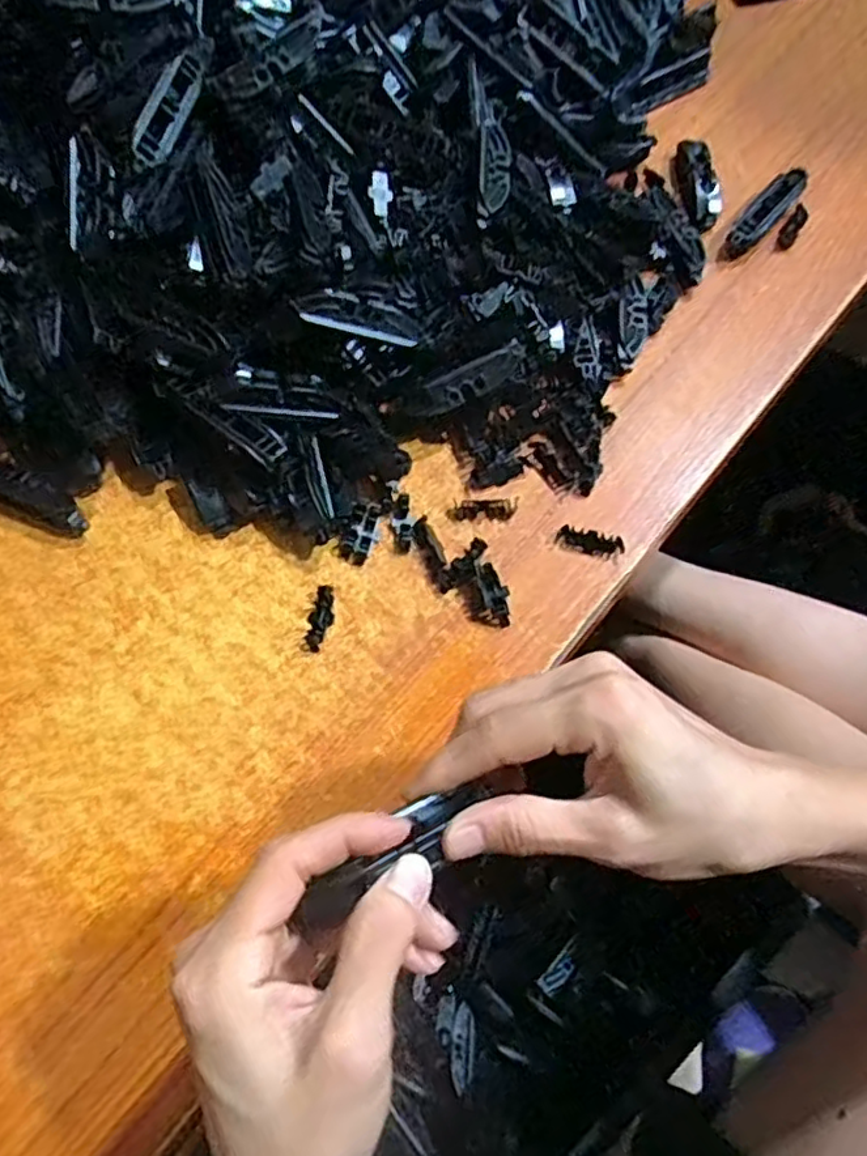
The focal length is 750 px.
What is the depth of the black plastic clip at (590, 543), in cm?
40.2
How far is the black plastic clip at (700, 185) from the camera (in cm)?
49.9
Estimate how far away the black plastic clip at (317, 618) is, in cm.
39.3
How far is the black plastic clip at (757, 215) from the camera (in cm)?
48.4
